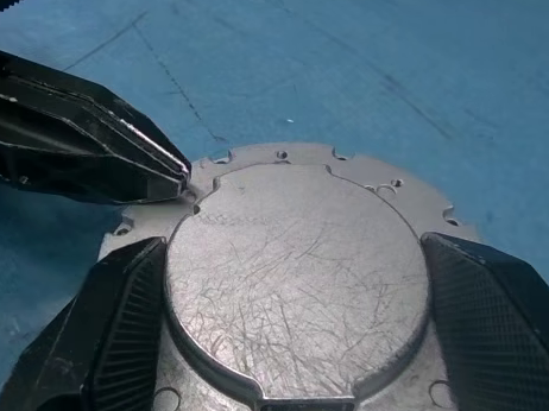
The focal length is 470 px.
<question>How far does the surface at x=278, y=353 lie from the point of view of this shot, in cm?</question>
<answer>8.6</answer>
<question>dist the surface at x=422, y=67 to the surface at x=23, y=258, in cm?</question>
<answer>19.5</answer>
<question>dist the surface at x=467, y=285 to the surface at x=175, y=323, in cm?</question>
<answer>5.5</answer>
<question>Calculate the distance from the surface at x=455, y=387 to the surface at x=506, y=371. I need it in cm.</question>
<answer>1.7</answer>
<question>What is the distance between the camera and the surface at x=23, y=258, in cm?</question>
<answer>14.3</answer>
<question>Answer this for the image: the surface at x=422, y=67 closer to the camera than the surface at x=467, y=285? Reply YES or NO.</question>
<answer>NO</answer>
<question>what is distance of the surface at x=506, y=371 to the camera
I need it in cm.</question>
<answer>7.3</answer>
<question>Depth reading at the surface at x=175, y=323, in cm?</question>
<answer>9.1</answer>
